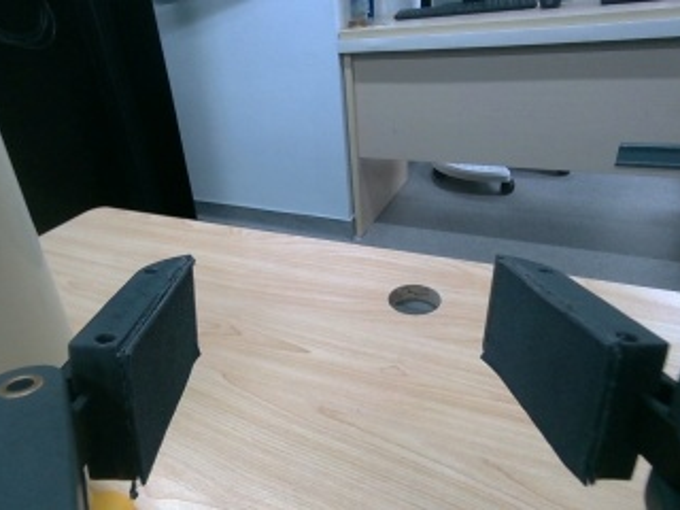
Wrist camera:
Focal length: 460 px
deeper of the surface at (11, 56) and the surface at (296, 141):
surface at (296, 141)
the surface at (474, 440) observed depth (feet):
1
greater camera distance (the surface at (668, 256), the surface at (209, 143)):
surface at (209, 143)
Euclidean distance the surface at (66, 47) to the surface at (209, 143) (feet):
2
the surface at (66, 47) depth (feet):
5
